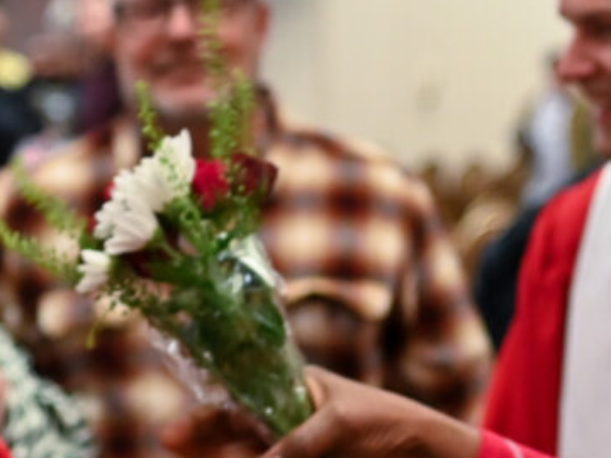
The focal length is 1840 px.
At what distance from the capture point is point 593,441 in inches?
101

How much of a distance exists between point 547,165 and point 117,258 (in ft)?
25.0

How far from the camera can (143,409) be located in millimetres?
3203

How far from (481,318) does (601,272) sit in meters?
0.94

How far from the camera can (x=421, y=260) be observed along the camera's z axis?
3360mm

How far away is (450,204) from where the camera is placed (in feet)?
28.5

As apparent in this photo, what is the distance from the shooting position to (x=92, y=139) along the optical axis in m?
3.47

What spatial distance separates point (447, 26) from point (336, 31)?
2.31 ft

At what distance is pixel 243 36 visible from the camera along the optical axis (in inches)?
140

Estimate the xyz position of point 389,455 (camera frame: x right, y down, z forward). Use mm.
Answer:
(87, 236, 1928)

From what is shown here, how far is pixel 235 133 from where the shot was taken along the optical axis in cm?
201

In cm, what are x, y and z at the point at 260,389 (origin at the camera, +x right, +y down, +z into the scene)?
(-5, 17, 191)

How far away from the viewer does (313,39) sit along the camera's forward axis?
11.8 metres

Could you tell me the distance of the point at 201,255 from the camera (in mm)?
1859

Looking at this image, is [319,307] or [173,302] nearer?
[173,302]

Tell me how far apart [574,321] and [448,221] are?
585 centimetres

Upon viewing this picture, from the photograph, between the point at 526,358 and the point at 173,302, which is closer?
the point at 173,302

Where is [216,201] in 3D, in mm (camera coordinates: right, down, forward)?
(-92, -29, 1886)

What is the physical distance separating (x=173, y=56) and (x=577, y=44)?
990mm

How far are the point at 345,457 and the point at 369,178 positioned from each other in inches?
58.4
